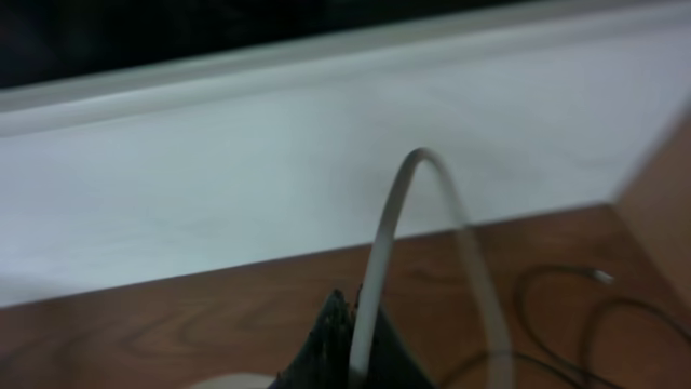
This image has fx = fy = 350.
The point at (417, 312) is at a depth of 22.5 in.
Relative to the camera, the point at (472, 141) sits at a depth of 18.7 in.
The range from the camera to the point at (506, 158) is 20.2 in.
